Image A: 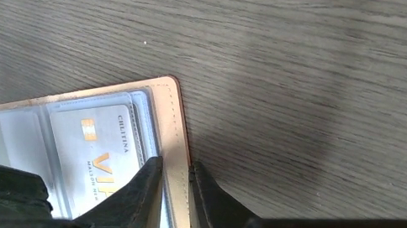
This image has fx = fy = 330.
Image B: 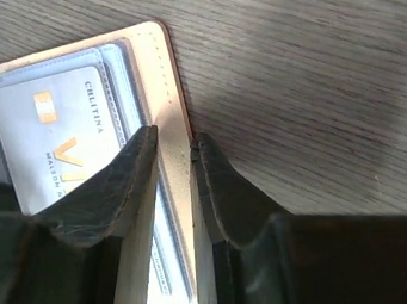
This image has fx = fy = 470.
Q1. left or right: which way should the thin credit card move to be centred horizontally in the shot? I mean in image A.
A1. Right

